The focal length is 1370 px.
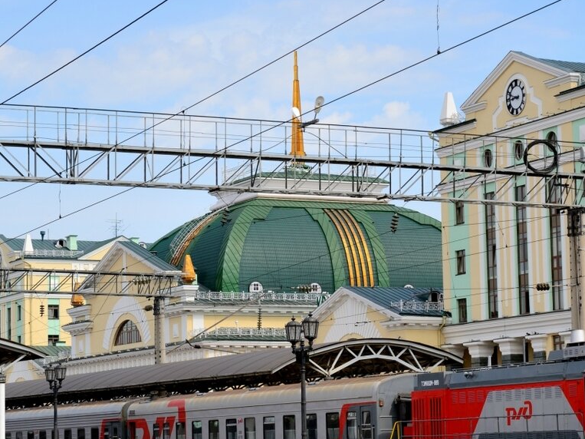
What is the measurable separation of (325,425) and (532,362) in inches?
325

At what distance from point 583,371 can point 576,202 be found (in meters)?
13.4

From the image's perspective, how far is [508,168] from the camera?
43.1m

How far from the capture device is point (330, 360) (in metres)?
54.6

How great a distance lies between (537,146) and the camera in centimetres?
7226

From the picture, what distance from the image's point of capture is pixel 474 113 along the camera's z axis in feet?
258

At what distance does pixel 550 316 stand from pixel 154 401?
2836 cm

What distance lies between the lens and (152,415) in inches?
1944

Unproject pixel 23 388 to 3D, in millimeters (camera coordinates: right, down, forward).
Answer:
(-13668, 8587, 69723)

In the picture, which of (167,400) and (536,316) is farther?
(536,316)

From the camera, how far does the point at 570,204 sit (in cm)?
4520

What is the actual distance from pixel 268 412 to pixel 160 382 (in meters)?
13.7

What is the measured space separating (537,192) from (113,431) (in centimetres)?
2378

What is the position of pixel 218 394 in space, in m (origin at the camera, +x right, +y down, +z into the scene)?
(-2.52, 5.92, 46.55)

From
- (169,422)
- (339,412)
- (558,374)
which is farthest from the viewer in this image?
(169,422)

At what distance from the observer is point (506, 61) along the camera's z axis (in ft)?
247

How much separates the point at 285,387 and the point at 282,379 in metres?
9.60

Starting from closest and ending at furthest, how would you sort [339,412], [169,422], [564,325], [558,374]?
[558,374]
[339,412]
[169,422]
[564,325]

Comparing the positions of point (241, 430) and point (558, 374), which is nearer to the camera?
point (558, 374)

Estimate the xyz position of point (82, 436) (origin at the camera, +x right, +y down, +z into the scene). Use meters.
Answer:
(-8.31, 8.56, 54.26)

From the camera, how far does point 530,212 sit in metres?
73.9

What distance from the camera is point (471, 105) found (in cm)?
7860

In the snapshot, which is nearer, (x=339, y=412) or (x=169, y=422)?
(x=339, y=412)
